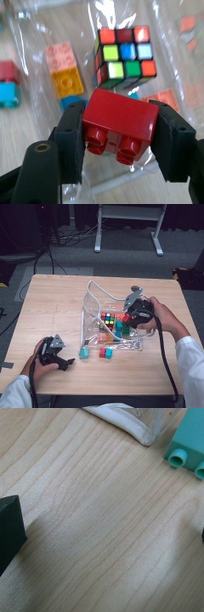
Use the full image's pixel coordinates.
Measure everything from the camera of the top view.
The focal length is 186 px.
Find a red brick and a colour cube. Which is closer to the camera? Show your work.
Red brick: pixel (118, 122), depth ≈ 7.1 cm
Colour cube: pixel (124, 58), depth ≈ 18.8 cm
Compare the depths: 7.1 < 18.8
Closer: red brick
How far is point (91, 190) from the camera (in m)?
0.219
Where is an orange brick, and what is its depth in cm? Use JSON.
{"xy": [67, 81], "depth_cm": 21.1}
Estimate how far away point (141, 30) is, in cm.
19.5
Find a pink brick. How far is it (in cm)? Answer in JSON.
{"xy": [60, 54], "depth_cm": 21.2}
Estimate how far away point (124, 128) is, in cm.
7.0
